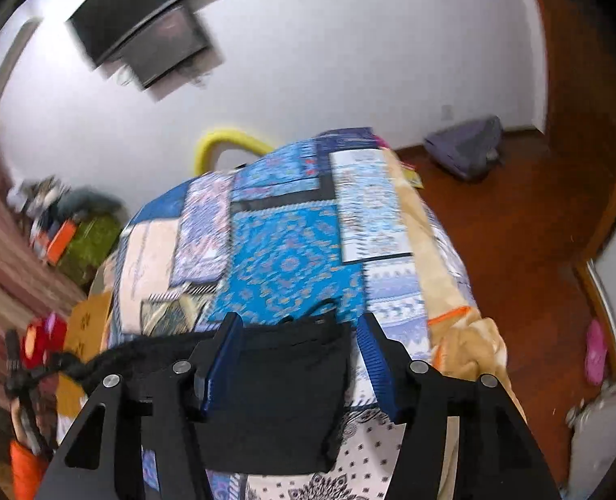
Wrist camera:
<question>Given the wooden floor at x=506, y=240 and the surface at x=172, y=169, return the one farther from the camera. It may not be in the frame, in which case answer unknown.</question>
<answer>the surface at x=172, y=169</answer>
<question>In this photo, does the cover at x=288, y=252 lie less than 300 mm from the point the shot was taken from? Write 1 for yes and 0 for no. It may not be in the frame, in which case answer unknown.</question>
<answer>0</answer>
